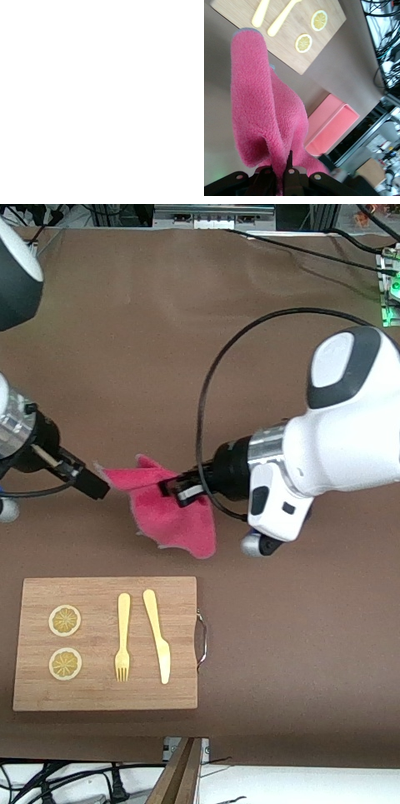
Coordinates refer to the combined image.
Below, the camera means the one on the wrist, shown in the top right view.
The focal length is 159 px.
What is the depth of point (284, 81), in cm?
56.1
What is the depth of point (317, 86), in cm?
67.6
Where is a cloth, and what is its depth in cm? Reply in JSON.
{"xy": [263, 102], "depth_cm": 11.9}
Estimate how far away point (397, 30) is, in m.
0.72
